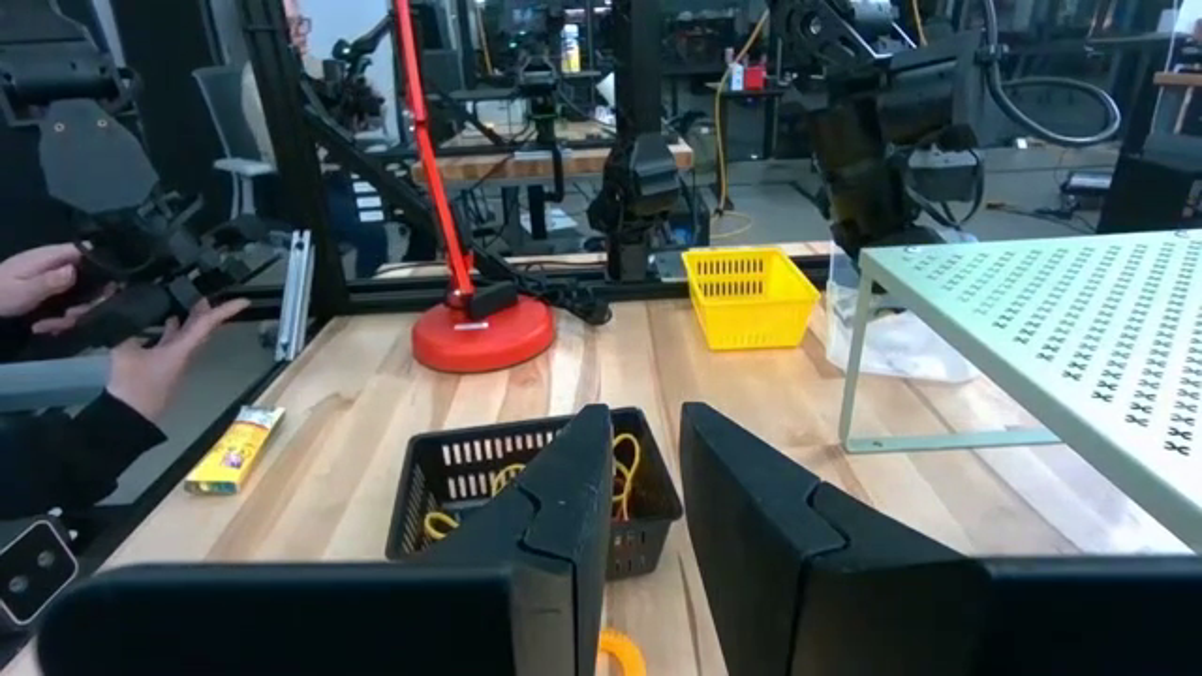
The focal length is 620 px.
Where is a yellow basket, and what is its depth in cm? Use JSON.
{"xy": [754, 318], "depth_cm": 58.1}
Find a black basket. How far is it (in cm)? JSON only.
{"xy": [457, 459], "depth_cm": 40.5}
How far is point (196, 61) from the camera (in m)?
3.217
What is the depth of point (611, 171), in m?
0.672
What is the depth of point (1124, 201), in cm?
283.3
